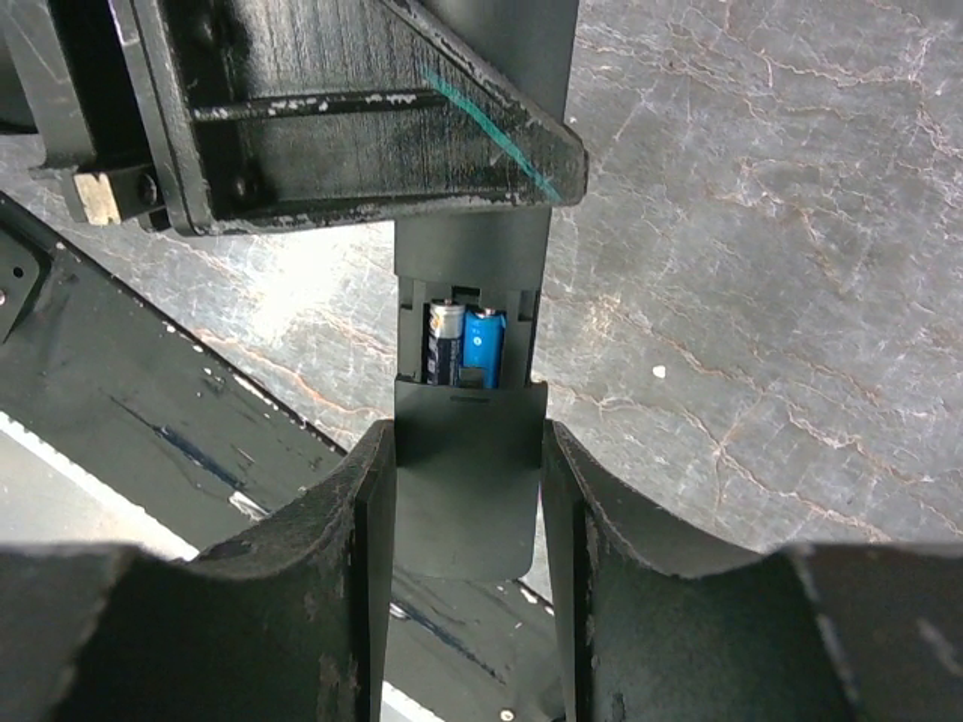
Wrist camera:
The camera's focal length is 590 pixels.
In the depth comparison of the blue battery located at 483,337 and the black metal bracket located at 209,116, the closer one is the black metal bracket.
